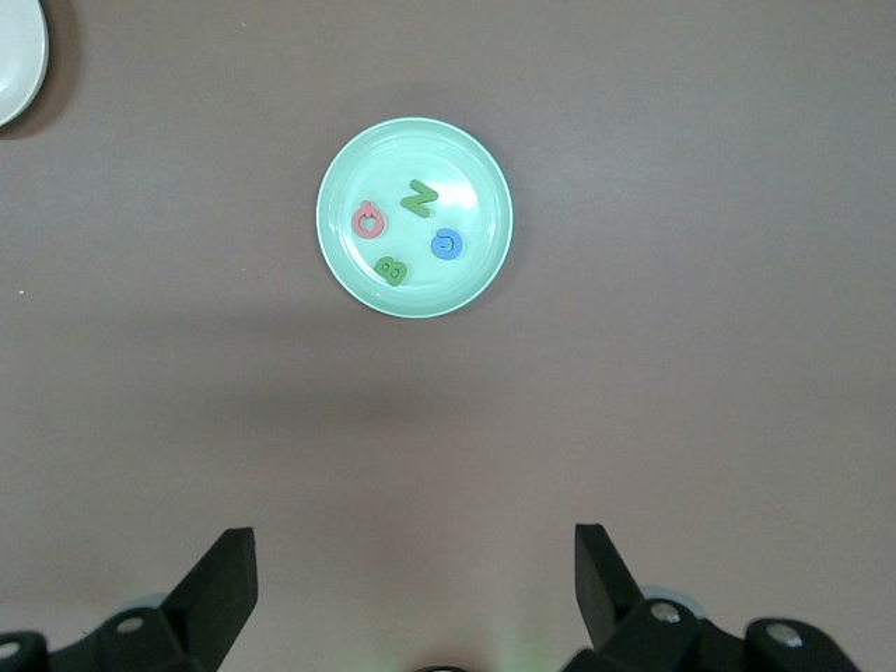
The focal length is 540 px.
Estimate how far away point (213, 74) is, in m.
0.547
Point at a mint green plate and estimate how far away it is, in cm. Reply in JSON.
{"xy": [415, 209], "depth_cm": 56.4}
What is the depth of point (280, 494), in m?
0.631
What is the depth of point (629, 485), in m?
0.618
